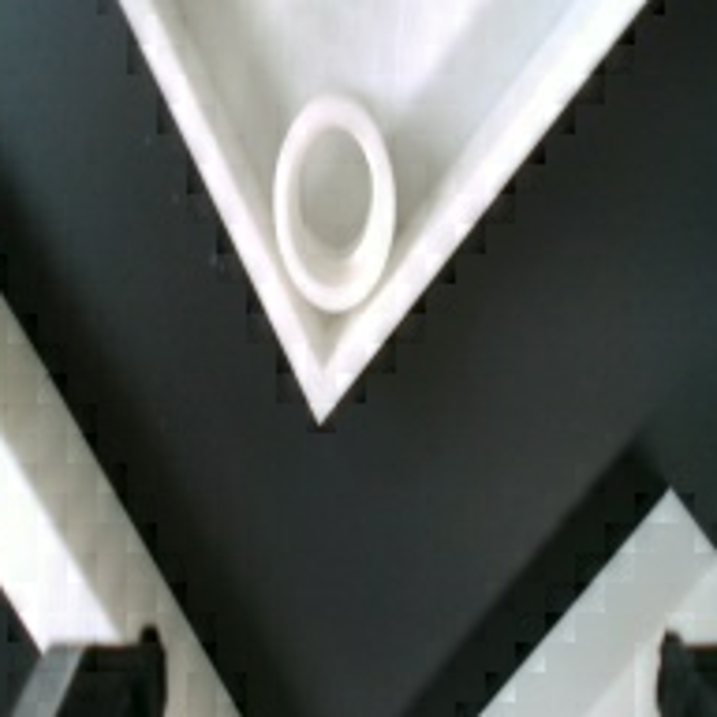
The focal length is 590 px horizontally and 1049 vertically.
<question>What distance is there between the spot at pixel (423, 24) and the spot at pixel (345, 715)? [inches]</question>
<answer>around 5.4 in</answer>
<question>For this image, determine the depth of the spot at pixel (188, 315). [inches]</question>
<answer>around 7.5 in</answer>
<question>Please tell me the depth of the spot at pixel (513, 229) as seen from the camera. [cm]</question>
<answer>around 18.7 cm</answer>
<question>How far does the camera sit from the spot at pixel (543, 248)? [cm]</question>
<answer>around 18.9 cm</answer>
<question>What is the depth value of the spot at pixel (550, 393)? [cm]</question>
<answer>around 19.6 cm</answer>
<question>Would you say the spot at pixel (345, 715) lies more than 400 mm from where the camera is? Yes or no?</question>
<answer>no</answer>
